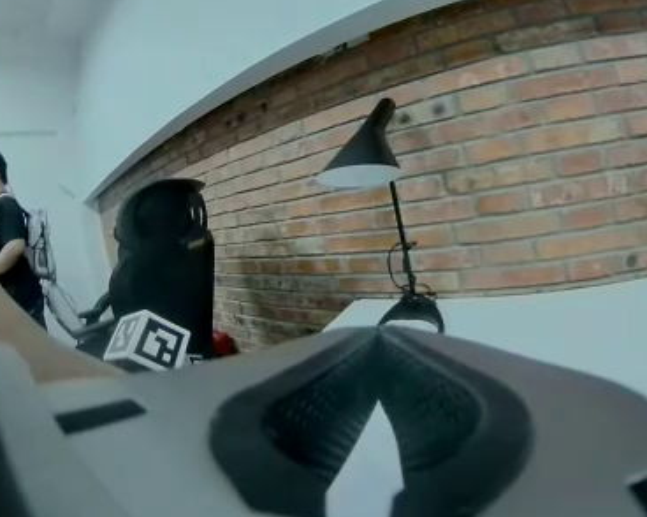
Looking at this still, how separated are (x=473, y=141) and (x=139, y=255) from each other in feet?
2.624

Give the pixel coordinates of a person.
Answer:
(0, 231)

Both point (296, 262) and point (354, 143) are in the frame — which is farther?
point (296, 262)

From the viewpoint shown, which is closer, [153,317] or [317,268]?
[153,317]

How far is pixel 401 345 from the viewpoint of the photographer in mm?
99

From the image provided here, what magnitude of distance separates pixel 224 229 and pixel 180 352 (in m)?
0.806

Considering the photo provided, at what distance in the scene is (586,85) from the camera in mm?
304

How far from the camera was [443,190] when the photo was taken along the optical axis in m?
0.560

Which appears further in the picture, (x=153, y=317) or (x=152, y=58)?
(x=152, y=58)

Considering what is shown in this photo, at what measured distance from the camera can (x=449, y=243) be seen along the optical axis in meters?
0.593

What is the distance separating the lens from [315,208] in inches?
30.84

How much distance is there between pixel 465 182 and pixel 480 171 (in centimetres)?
4.4

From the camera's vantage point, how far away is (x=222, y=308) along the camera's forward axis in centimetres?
124.5

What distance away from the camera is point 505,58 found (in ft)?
1.246

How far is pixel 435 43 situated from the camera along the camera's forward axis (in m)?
0.449

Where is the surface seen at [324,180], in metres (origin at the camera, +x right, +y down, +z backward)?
(-0.001, -0.130, -0.432)

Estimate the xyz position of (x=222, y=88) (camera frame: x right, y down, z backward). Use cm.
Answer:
(-33.3, -49.9, -70.4)

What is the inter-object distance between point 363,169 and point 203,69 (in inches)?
28.78
